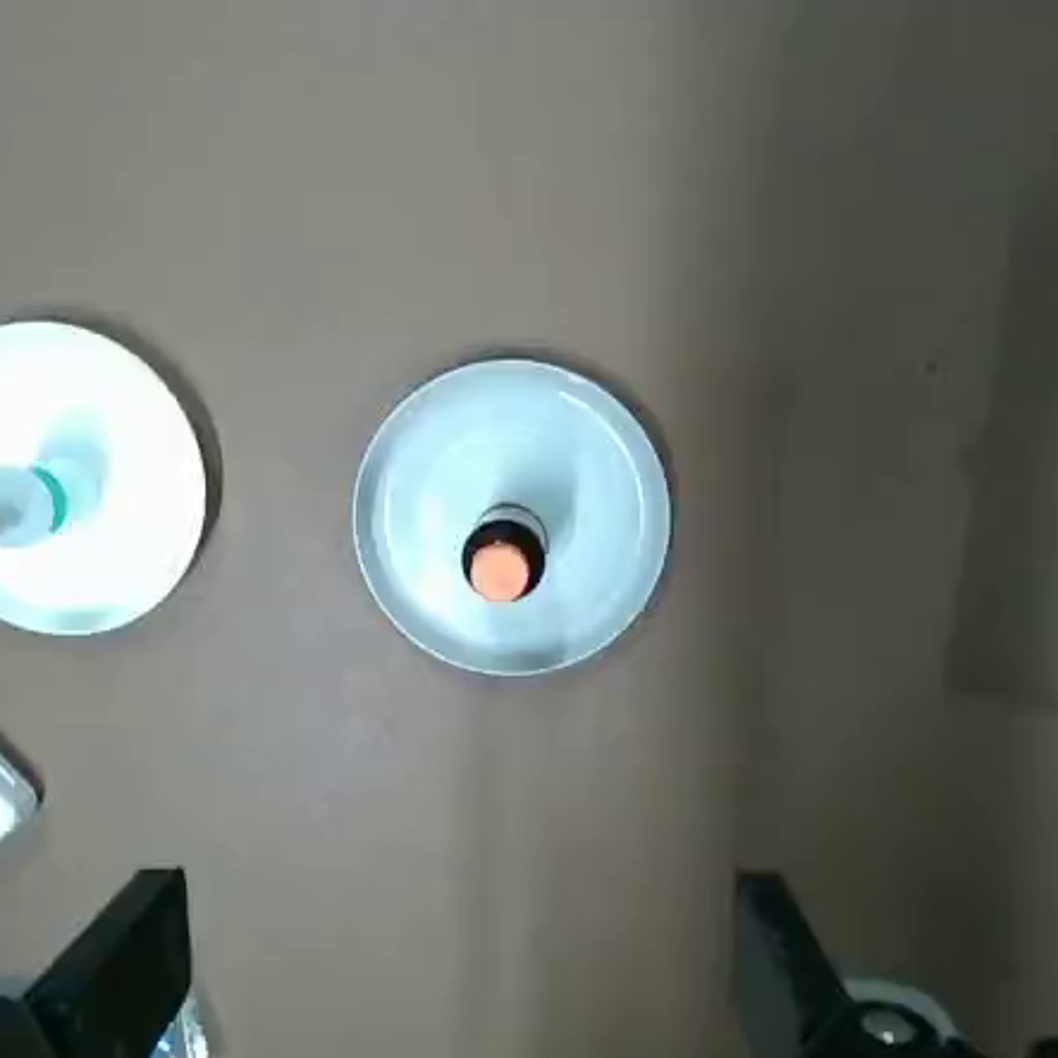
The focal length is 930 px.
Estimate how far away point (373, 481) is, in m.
0.544
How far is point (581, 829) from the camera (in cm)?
59.8
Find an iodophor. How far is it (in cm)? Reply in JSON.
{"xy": [505, 567], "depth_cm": 45.9}
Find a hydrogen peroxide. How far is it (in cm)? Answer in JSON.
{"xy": [17, 507], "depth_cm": 50.4}
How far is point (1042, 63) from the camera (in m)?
0.493
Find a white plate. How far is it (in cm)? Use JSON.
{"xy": [118, 576], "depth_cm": 56.2}
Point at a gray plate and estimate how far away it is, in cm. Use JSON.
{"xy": [409, 600], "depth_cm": 56.0}
